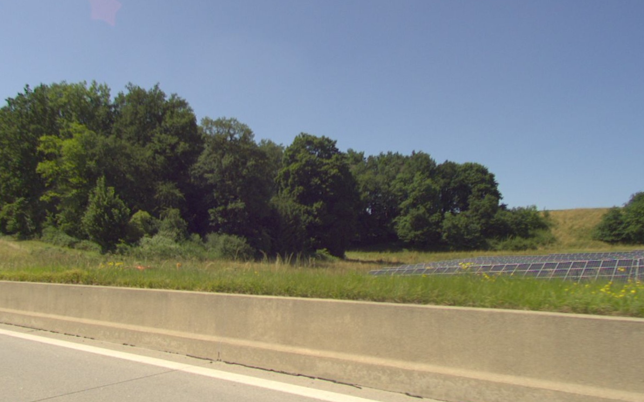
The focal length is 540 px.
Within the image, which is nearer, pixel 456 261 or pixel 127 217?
pixel 456 261

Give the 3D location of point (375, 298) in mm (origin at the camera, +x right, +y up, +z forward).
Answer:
(618, -1122, 6422)

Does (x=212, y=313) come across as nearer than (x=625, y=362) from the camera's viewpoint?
No

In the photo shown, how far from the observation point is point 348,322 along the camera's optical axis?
6.22 meters

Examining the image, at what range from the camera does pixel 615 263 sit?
4640 cm

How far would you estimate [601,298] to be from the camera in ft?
17.3

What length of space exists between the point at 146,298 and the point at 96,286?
150 centimetres

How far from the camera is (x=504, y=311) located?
539 cm

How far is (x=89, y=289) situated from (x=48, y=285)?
4.64ft

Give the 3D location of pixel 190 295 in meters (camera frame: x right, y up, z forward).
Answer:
(-1.98, -1.37, 7.83)

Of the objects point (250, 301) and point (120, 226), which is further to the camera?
point (120, 226)

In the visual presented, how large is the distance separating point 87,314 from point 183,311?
2576mm

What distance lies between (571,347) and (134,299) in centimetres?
636

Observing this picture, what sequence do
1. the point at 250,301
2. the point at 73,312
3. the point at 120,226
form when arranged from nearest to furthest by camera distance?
the point at 250,301
the point at 73,312
the point at 120,226

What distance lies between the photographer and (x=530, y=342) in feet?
17.1

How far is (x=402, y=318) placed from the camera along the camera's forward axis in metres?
5.97

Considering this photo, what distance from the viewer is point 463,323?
555 centimetres

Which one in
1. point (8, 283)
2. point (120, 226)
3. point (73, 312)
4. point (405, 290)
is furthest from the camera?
point (120, 226)

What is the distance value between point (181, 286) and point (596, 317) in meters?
5.69

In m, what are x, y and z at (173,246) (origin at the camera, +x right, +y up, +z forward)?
(-20.71, -6.09, 72.60)

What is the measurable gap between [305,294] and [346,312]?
813 millimetres

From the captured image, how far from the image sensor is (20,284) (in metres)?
10.8

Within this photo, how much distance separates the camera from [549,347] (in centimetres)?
510
